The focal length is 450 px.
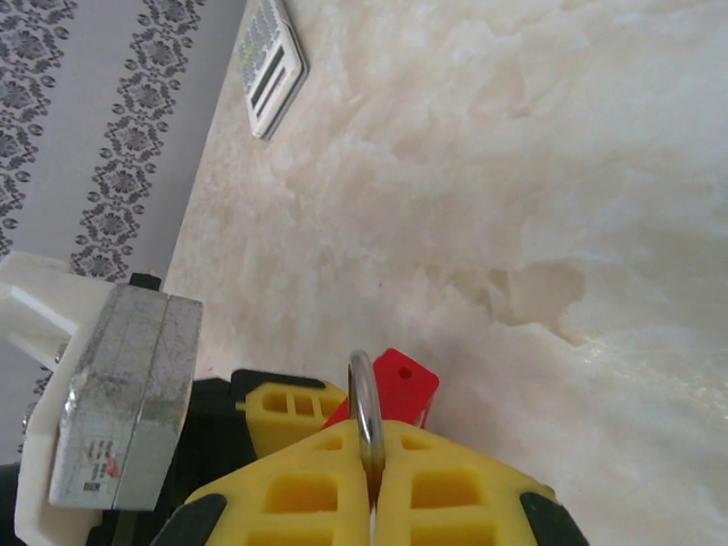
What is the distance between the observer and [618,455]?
0.130 metres

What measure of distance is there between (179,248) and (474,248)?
0.469m

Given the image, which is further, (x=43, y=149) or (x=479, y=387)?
(x=43, y=149)

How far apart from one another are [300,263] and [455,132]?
0.459 feet

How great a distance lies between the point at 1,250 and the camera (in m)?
0.545

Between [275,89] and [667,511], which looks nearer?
[667,511]

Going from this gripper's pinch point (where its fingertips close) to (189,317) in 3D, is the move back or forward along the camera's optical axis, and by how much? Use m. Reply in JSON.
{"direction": "forward", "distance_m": 0.027}

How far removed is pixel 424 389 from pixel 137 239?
0.600 metres

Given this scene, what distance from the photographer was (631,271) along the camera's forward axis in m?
0.138

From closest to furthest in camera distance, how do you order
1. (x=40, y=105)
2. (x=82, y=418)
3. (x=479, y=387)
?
(x=82, y=418), (x=479, y=387), (x=40, y=105)

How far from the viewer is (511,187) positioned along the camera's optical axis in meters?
0.181

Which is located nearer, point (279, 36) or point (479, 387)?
point (479, 387)

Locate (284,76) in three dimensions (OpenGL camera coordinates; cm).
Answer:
(-6.5, 16.5, -36.5)

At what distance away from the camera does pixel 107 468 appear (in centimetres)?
10.6

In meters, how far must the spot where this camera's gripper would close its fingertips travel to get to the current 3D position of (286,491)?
0.026

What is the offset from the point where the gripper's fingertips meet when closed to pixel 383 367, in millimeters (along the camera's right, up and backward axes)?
(6, 6, -52)

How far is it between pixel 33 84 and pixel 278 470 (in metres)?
0.652

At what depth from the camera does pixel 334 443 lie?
81 millimetres

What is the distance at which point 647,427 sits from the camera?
126mm

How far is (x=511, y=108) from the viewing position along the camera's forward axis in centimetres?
18.9

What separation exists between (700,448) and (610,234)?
0.217ft

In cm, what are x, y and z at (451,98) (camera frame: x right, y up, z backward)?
(4.3, 8.9, -22.1)

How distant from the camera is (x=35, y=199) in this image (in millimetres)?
554

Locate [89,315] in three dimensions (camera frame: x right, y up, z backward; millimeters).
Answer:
(-67, -9, -108)

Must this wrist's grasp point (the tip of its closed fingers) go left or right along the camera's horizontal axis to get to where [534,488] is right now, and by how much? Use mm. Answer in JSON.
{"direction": "right", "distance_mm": 24}

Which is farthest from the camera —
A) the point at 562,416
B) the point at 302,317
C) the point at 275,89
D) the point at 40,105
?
the point at 40,105

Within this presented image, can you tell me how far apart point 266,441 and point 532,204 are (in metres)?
0.135
